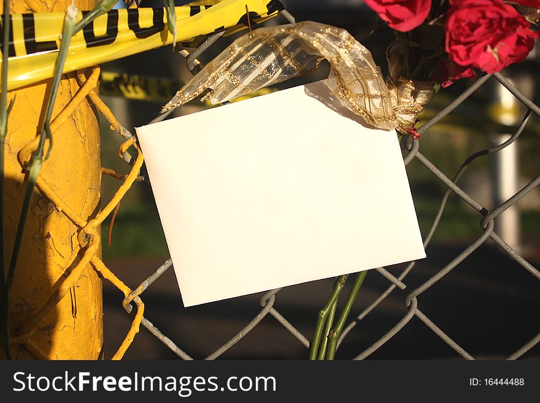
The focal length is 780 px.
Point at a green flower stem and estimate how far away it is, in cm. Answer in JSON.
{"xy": [343, 316], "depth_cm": 42.1}
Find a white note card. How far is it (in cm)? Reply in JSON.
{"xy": [278, 194], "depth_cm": 39.3}
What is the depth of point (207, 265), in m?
0.399
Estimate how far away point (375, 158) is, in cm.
39.6
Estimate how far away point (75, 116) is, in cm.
36.9
